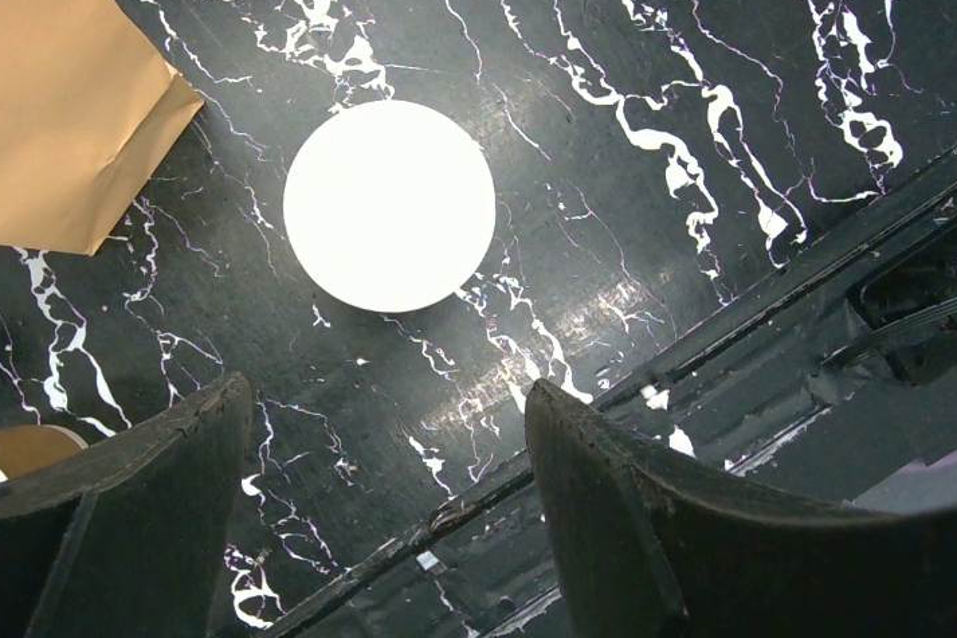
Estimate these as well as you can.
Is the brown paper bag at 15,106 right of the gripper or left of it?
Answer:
left
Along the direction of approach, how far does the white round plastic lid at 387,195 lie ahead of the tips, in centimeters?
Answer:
11.3
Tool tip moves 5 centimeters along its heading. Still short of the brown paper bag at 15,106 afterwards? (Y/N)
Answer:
Y
